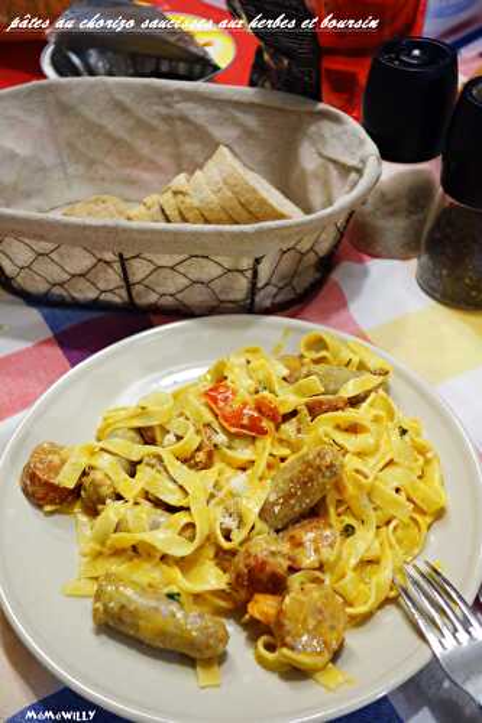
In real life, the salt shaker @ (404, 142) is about 0.14 metres long.
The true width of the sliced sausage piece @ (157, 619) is 0.02 metres.
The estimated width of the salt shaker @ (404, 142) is 0.05 metres.
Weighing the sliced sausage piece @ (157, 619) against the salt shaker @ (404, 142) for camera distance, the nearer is the sliced sausage piece.
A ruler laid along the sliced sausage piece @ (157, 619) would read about 0.06 metres.
